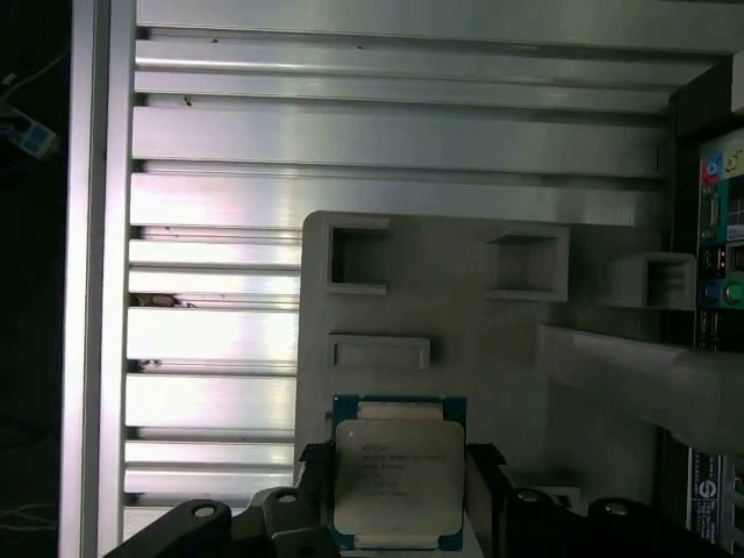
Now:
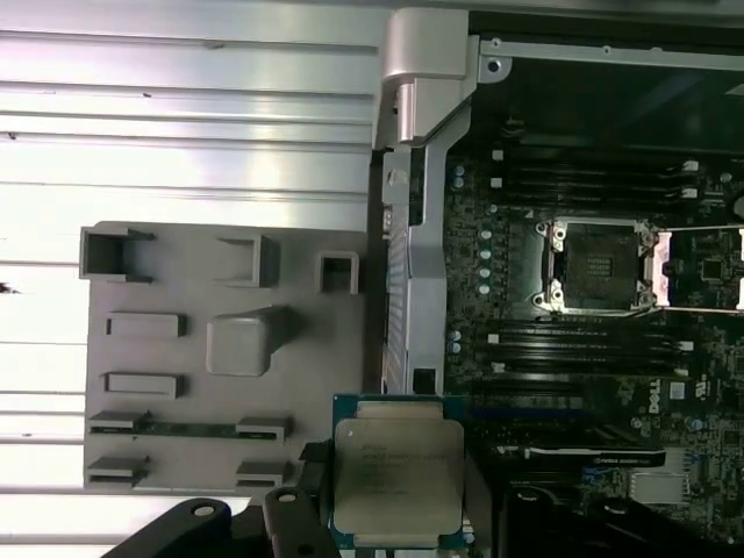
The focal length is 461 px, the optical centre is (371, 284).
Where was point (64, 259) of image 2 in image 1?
[260, 263]
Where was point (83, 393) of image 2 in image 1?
[283, 440]
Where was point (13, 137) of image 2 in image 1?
[189, 103]
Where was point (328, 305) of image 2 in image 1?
[610, 324]
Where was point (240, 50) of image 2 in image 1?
out of view
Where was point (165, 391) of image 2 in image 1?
hidden
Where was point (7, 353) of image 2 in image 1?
[185, 389]
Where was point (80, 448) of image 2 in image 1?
hidden
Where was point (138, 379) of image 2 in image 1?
hidden
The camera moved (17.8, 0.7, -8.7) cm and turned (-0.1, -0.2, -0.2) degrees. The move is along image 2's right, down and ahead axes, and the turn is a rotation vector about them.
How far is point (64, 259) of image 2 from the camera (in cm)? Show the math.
Same point in image 1: (260, 263)
Lens distortion: small
Corrected for the turn = (260, 263) rotated by (0.1, 0.2, 0.2) degrees = (262, 262)
Parallax in x = 262 - 64 = 198 px
Pixels from centre = 262 - 371 = -109 px
Depth = (focal length * move right - pixels from centre * move ahead) / parallax = (461 * 17.8 - (-109) * (-8.7)) / 198 = (8205.8 - 948.3) / 198 = 7257.5 / 198 = 36.7 cm
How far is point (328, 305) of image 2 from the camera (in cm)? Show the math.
Same point in image 1: (610, 324)
Lens distortion: small
Corrected for the turn = (610, 324) rotated by (0.1, 0.2, 0.2) degrees = (612, 324)
Parallax in x = 612 - 328 = 284 px
Pixels from centre = 612 - 371 = 241 px
Depth = (focal length * move right - pixels from centre * move ahead) / parallax = (461 * 17.8 - 241 * (-8.7)) / 284 = (8205.8 - (-2096.7)) / 284 = 10302.5 / 284 = 36.3 cm
